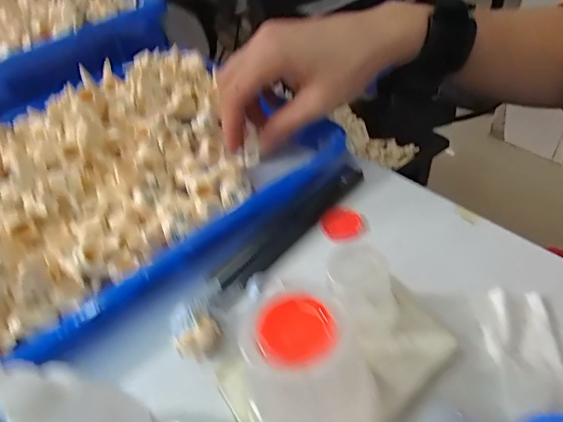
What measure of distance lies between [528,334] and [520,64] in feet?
0.693

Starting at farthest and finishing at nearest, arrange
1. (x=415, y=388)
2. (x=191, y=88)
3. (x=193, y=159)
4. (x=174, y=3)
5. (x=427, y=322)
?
1. (x=174, y=3)
2. (x=191, y=88)
3. (x=193, y=159)
4. (x=427, y=322)
5. (x=415, y=388)

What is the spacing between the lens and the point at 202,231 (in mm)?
249

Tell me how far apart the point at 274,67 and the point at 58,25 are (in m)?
0.256

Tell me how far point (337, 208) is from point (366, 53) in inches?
3.77

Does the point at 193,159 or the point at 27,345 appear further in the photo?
the point at 193,159

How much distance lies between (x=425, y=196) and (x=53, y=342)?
0.236 m

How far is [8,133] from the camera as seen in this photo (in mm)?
353

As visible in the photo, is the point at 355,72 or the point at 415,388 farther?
the point at 355,72

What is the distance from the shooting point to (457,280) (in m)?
0.219

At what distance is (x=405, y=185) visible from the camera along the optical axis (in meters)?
0.293

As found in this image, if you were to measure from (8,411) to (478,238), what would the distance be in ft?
0.780

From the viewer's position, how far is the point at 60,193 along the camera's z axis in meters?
0.277

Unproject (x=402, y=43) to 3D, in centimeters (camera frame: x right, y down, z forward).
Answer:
(7.6, -10.3, 27.4)

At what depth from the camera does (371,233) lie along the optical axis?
0.260m

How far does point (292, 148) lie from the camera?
12.48 inches

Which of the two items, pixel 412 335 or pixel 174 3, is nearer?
pixel 412 335

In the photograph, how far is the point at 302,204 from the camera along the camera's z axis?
10.95 inches

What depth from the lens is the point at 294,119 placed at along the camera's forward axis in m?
0.292

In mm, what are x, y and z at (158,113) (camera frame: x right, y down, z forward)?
(-91, -70, 331)

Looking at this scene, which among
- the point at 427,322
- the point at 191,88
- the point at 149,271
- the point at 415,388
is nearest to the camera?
the point at 415,388

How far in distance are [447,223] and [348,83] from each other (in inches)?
4.22

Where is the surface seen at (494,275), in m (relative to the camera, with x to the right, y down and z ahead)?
(0.116, 0.036, 0.222)
